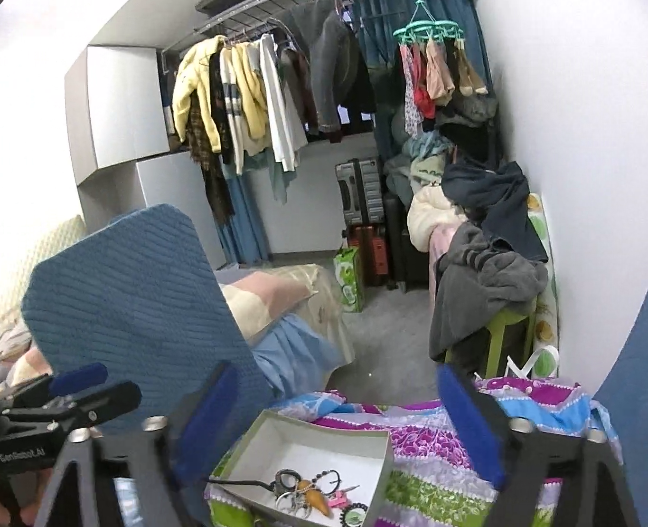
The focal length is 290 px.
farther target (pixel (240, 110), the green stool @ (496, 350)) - pixel (240, 110)
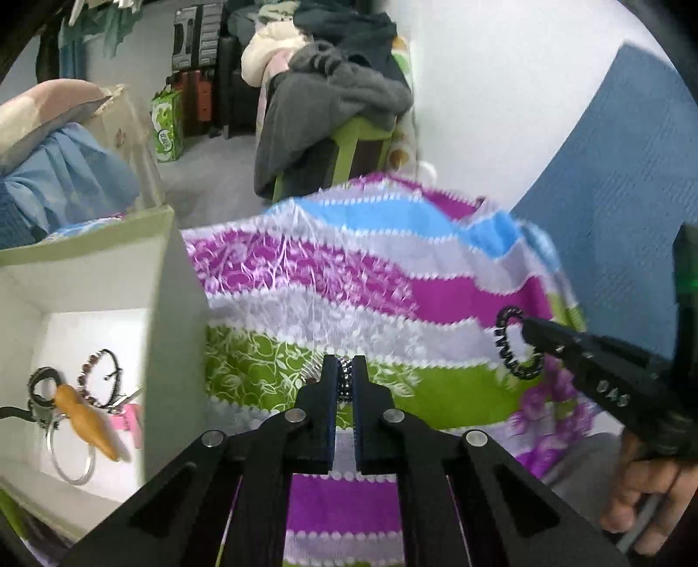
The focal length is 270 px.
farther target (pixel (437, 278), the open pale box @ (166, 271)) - pixel (437, 278)
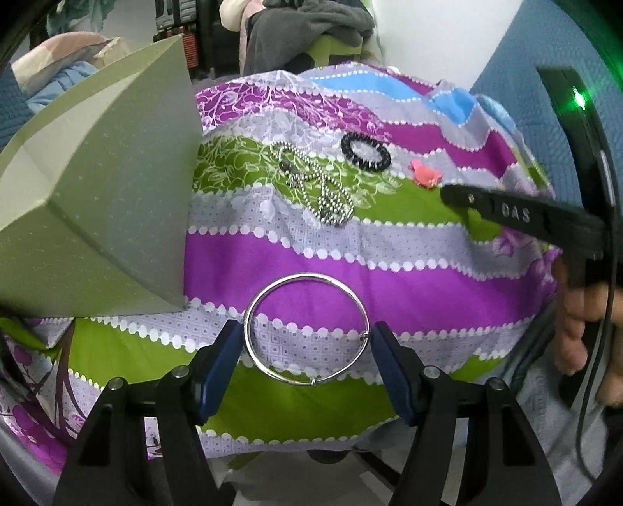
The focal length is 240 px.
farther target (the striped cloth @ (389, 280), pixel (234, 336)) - the striped cloth @ (389, 280)
